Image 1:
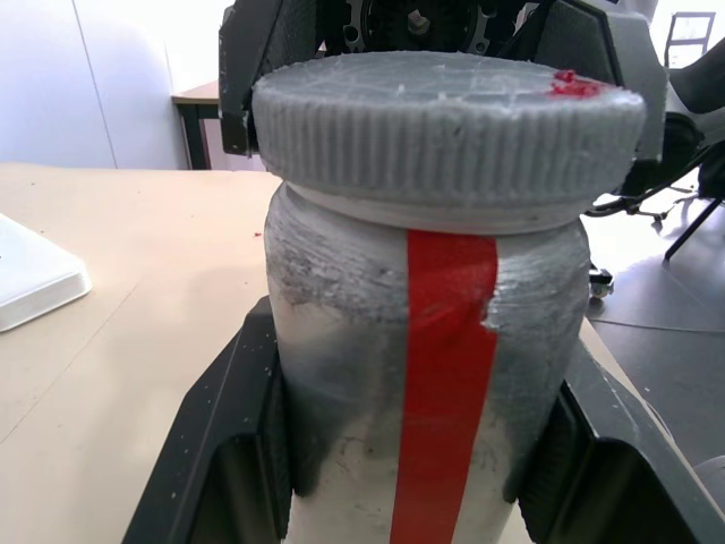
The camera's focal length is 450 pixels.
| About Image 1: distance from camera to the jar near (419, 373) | 5.5 cm |
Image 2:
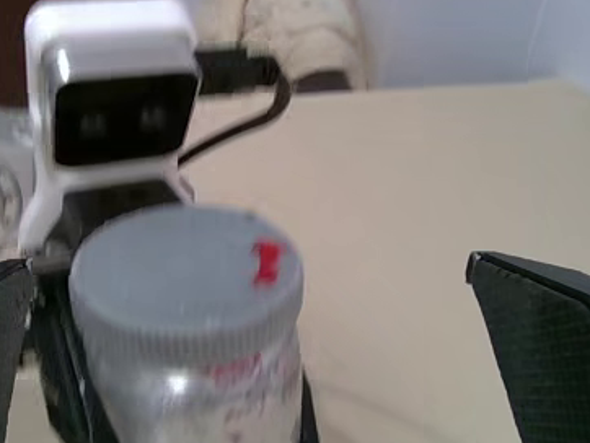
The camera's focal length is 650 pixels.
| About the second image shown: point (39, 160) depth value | 19.5 cm |
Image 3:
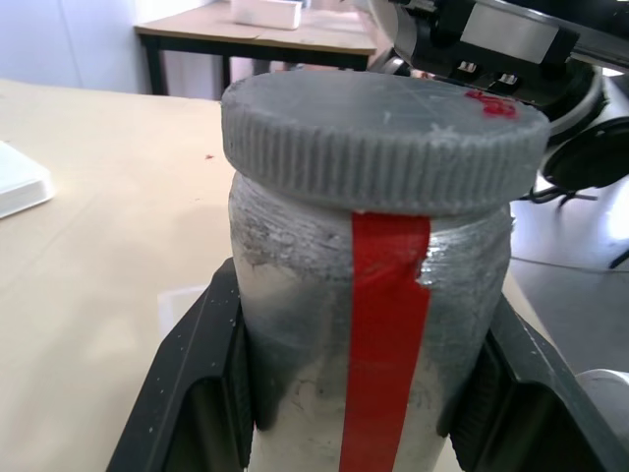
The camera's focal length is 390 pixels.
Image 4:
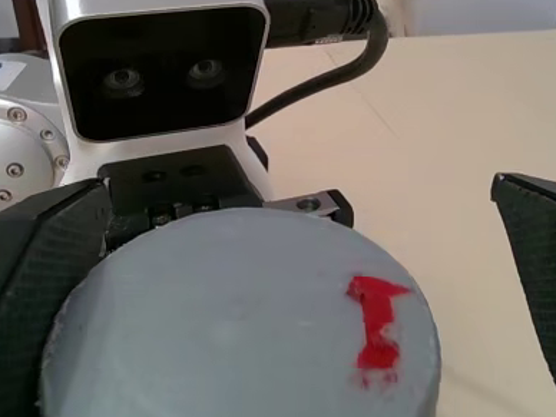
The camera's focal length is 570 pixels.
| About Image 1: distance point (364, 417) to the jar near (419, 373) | 1.0 cm |
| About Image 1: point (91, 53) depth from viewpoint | 88.3 cm |
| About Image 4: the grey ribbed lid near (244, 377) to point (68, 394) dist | 2.0 cm |
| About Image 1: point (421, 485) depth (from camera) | 6.3 cm |
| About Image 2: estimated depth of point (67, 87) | 16.1 cm |
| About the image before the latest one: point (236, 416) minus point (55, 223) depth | -27.8 cm |
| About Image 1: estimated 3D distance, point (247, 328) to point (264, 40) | 4.6 cm |
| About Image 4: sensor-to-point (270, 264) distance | 7.9 cm |
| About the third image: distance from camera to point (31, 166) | 37.0 cm |
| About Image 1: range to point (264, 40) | 7.0 cm |
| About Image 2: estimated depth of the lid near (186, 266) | 13.7 cm |
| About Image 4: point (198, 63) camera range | 12.1 cm |
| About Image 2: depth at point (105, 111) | 17.5 cm |
